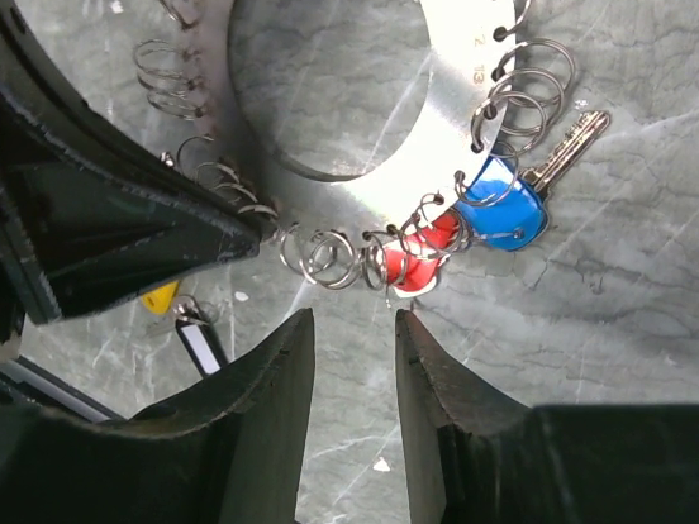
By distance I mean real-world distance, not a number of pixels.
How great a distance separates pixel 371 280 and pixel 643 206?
4.06 inches

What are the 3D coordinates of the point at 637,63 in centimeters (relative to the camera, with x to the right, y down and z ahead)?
(8.2, -5.7, 13.8)

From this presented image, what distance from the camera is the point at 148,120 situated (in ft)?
0.784

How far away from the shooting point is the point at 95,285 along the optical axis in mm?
189

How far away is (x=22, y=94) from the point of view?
0.137m

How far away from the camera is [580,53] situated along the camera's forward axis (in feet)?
0.471

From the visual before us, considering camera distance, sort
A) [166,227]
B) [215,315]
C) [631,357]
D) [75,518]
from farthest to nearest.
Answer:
[215,315] → [166,227] → [631,357] → [75,518]

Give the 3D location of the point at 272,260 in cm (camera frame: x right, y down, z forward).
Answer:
(-3.5, -0.1, 23.0)

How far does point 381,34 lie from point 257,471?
0.147m

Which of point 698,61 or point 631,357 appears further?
point 631,357

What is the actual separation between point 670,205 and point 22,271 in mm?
203

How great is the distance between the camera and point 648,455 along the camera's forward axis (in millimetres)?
31

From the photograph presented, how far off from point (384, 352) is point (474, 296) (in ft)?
0.167

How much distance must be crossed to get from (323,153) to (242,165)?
42 millimetres

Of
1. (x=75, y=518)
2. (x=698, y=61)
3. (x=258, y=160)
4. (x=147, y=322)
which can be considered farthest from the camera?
(x=147, y=322)

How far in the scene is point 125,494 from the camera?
0.045m

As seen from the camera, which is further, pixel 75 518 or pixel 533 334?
pixel 533 334

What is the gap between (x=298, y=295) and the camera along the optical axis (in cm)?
23.0

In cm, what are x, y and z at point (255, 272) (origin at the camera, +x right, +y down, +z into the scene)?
(-4.4, 0.5, 23.8)

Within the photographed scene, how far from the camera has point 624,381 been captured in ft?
0.556

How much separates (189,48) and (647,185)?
0.606 feet

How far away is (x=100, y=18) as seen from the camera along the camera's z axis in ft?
0.762

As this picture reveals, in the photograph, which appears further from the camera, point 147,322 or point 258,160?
point 147,322
